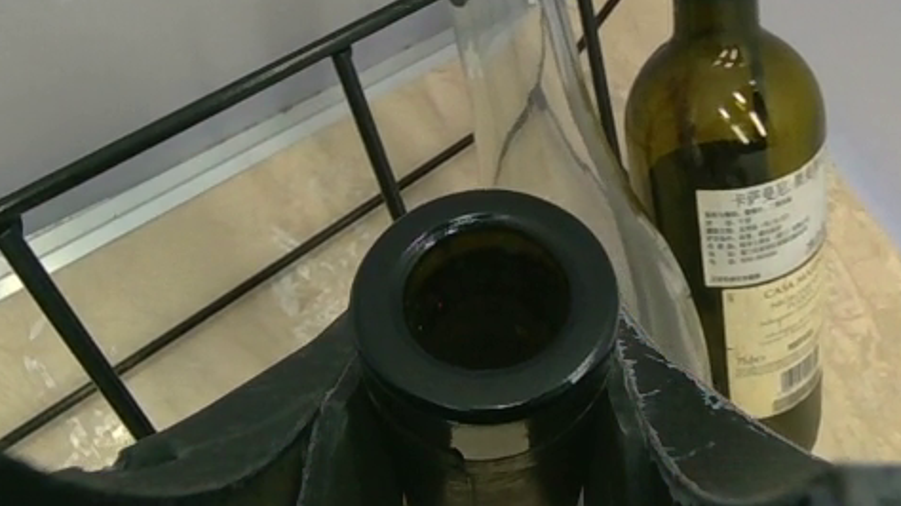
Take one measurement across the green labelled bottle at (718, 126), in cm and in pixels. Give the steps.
True span ≈ 7.0 cm
Opposite edges: (626, 129), (823, 123)
Span in the image = √((823 - 626)² + (129 - 123)²) = 197 px
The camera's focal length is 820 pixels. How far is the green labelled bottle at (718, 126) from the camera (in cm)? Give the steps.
Distance = focal length × true span / span in the image = 820 × 7.0 / 197 = 29.1 cm
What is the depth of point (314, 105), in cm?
42.8
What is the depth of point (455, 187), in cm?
43.2
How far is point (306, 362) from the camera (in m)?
0.100
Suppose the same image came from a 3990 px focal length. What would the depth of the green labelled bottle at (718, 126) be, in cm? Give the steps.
Distance = focal length × true span / span in the image = 3990 × 7.0 / 197 = 141.8 cm
